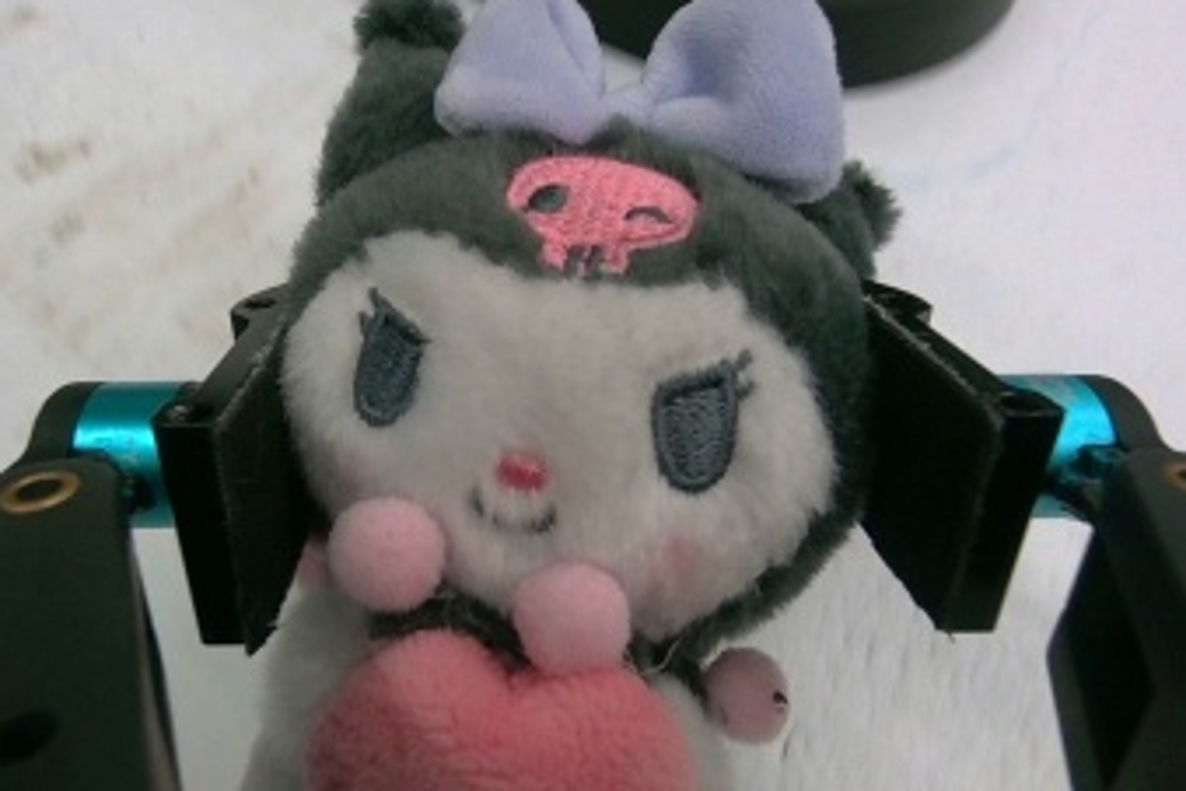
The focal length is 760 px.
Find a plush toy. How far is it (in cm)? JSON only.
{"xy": [575, 379], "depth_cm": 7.3}
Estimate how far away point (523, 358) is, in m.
0.073
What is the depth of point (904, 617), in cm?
13.9
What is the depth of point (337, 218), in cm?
8.3
